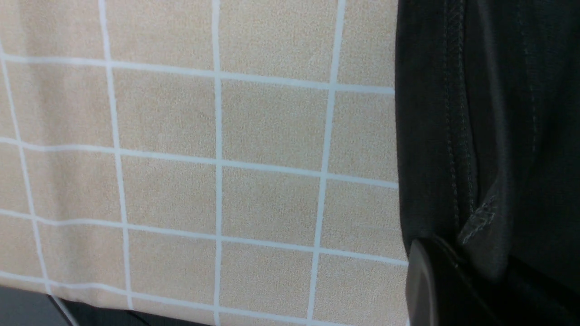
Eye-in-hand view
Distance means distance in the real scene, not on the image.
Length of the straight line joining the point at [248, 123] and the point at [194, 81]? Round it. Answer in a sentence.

A straight line from the point at [248, 123] to the point at [194, 81] would be 0.03 meters long.

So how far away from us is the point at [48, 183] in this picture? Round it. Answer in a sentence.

From the lens, the point at [48, 183] is about 0.20 meters away.

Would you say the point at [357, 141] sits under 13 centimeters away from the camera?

No.

